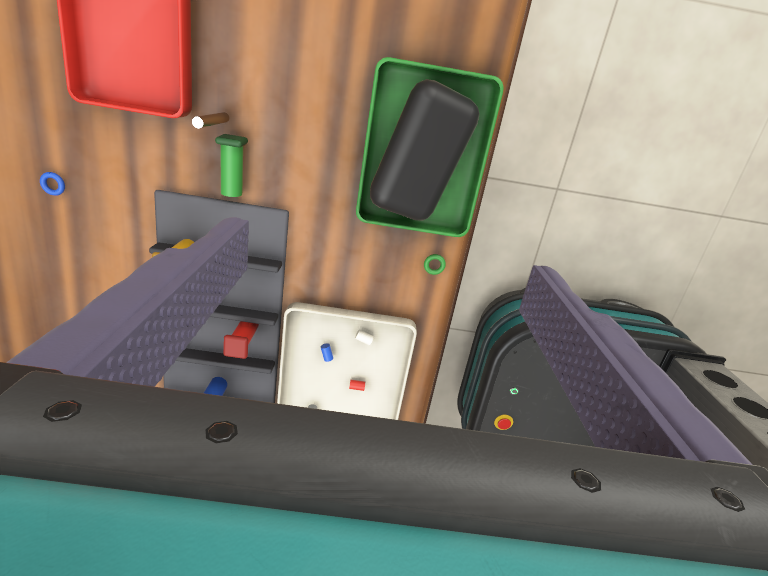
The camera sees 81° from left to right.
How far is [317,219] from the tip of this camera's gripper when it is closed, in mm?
221

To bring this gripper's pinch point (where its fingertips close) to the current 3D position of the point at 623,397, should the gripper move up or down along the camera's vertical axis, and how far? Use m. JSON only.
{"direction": "down", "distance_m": 0.040}

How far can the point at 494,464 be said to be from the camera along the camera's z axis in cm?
7.3

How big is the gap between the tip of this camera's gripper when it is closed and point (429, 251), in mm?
222

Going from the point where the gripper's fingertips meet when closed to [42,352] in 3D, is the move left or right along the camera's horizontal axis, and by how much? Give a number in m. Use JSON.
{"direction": "left", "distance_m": 0.075}

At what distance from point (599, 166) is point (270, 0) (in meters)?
1.029

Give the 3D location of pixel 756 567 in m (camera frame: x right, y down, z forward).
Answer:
(0.054, 0.040, 0.065)

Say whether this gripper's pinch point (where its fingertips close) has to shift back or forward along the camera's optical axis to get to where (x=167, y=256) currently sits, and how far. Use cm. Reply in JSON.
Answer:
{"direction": "back", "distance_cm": 5.8}

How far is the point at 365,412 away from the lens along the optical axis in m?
0.500

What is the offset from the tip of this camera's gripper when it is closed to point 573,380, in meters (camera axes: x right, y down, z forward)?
(0.061, 0.041, -0.056)

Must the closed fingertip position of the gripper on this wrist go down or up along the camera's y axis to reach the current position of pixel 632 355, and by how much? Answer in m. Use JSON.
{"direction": "down", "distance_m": 0.031}

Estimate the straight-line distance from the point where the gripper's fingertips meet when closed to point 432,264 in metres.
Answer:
0.227

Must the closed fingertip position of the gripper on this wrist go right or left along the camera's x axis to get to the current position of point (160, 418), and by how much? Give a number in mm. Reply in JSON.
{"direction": "left", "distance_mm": 37}

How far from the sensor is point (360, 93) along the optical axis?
0.370 meters

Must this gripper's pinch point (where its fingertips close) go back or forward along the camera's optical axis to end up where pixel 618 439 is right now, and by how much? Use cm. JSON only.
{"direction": "back", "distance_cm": 8.4}

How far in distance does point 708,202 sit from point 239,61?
126.9 cm

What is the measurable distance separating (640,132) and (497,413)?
0.782m

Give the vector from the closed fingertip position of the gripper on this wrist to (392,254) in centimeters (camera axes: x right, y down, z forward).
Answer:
(0.6, -2.2, 21.8)

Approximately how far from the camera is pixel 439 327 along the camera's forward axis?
459 millimetres

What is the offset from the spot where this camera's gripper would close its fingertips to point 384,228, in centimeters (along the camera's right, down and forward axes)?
(-0.2, -4.5, 20.8)
